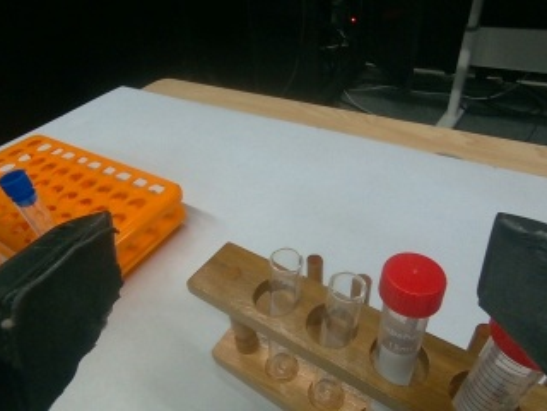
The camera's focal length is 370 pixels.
> Is the blue cap @ (14, 182) positioned on the right or on the left of the wooden rack @ (228, 283), as seen in the image? Format: JSON
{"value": "left"}
> right or left: where does the wooden rack @ (228, 283) have to go to get to the orange rack @ (84, 184)? Format: JSON
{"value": "left"}
> In the image, is the blue cap @ (14, 182) down or up with respect to the wooden rack @ (228, 283)? Format: JSON
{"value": "up"}
> if the fingers only open to 4 centimeters, is the blue cap @ (14, 182) narrow enough for them? Format: JSON
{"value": true}
> In the image, is the wooden rack @ (228, 283) down or up with respect to the orange rack @ (84, 184)? Format: JSON
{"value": "down"}
